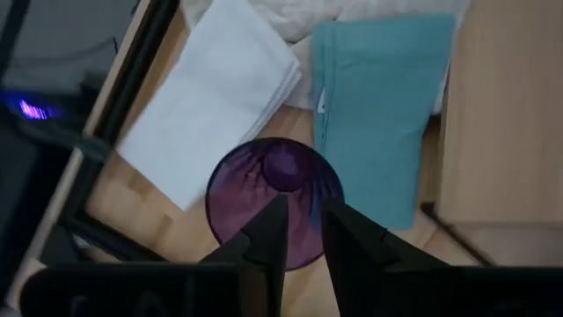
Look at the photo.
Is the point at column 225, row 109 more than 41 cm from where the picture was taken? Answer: No.
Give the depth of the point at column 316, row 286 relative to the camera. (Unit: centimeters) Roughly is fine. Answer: About 37 cm.
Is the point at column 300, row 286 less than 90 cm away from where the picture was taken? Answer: Yes.
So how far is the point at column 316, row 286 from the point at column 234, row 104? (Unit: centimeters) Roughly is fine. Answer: About 25 cm.
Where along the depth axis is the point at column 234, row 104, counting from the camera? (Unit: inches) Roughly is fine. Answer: About 12 in.
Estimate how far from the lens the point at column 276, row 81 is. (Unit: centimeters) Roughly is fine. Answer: About 27 cm.
